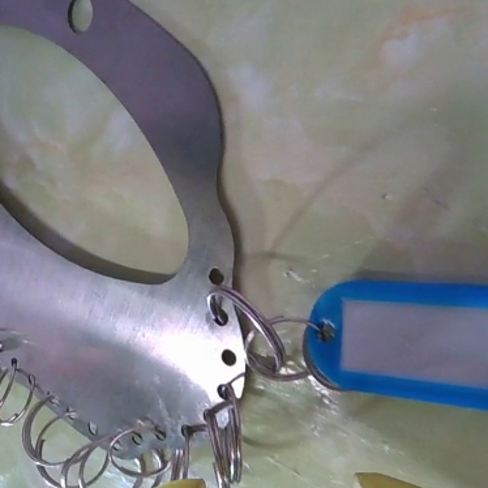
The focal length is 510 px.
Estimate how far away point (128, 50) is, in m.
0.121
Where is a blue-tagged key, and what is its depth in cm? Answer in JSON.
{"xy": [479, 346], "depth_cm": 9.0}
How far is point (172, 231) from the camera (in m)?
0.126
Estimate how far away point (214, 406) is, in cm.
13.0
